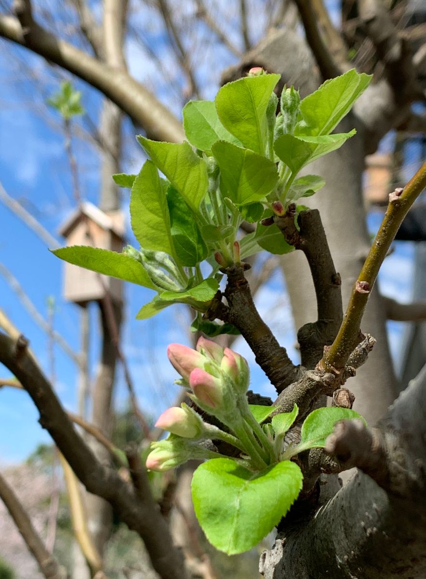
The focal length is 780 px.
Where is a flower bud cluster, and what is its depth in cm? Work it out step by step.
Position in the image: (208, 395)
Edges: (166, 469), (226, 348)
Size in pixels = sqrt((226 - 166)^2 + (469 - 348)^2) = 135 px
Actual size ≈ 4.2 cm
Distance from the camera = focal length * actual size / size in pixels = 780 * 4.2 / 135 = 24.3 cm
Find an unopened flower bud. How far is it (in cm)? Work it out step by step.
Position in the image: (289, 109)
Edges: (288, 133), (290, 86)
Size in pixels = sqrt((290 - 288)^2 + (133 - 86)^2) = 47 px
Actual size ≈ 1.6 cm
Distance from the camera = focal length * actual size / size in pixels = 780 * 1.6 / 47 = 26.6 cm
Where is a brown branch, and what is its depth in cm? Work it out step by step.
Position in the image: (321, 281)
Edges: (306, 211), (321, 358)
Size in pixels = sqrt((321 - 306)^2 + (358 - 211)^2) = 148 px
Actual size ≈ 5.3 cm
Distance from the camera = focal length * actual size / size in pixels = 780 * 5.3 / 148 = 27.9 cm
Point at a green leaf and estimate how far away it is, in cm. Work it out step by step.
Position in the image: (242, 501)
Edges: (197, 516), (301, 481)
Size in pixels = sqrt((301 - 197)^2 + (516 - 481)^2) = 110 px
Actual size ≈ 3.0 cm
Distance from the camera = focal length * actual size / size in pixels = 780 * 3.0 / 110 = 21.3 cm
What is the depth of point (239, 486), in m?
0.22
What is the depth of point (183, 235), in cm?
27.7
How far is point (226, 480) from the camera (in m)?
0.22
